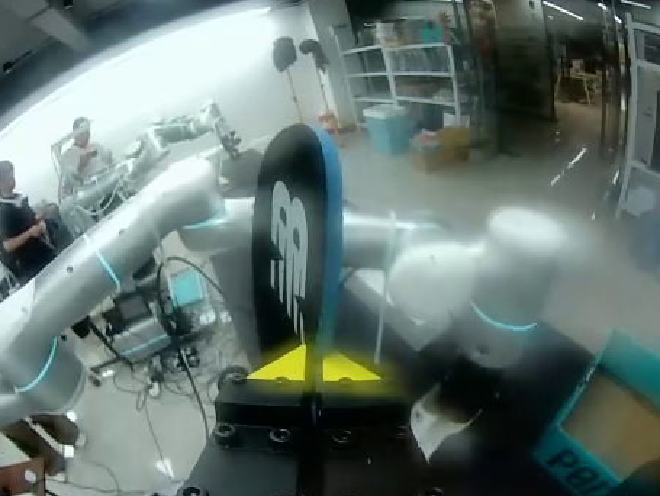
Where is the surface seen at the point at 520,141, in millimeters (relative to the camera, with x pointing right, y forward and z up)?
(2694, 3514, 1460)

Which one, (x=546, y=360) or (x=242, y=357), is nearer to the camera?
(x=546, y=360)

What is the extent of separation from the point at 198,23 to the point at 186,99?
116.7 cm

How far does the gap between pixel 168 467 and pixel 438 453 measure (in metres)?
1.487

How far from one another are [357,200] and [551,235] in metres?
2.918

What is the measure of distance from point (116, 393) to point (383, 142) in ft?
13.227

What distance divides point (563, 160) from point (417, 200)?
2147mm

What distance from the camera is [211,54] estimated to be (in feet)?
11.346

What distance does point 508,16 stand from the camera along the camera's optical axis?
336.4cm

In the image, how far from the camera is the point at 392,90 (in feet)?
12.572

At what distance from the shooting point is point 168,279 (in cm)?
234.9

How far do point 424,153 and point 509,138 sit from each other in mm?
1754

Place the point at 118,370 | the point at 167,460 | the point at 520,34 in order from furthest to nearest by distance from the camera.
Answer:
the point at 520,34 > the point at 118,370 > the point at 167,460

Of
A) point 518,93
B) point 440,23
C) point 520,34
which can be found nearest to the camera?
point 440,23

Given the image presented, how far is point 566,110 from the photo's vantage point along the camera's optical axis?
412.9cm

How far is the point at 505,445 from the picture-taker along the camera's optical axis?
46.1 centimetres

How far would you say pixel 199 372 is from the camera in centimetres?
171.1

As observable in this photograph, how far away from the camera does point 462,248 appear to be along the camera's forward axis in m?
0.333

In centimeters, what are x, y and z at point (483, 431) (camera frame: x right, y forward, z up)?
(33.0, 50.7, -39.3)

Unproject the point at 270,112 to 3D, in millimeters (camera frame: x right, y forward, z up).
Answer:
(-910, 4337, 2091)

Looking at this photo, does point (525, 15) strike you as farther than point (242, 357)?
Yes

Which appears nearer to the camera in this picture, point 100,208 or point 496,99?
point 100,208

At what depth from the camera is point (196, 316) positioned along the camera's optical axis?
2.004 m
